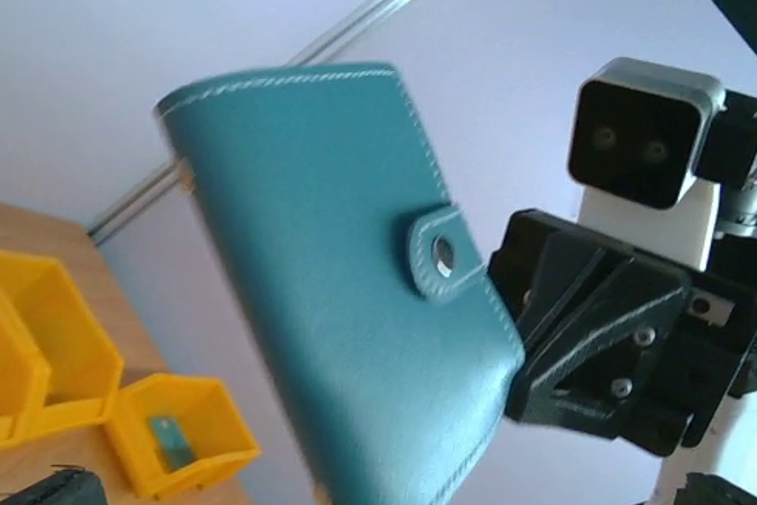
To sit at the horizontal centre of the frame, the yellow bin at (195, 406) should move right.
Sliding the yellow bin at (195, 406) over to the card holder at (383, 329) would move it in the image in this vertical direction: up.
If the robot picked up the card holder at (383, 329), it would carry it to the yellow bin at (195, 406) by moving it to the left in the frame.
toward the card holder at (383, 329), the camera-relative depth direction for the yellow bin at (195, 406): closer
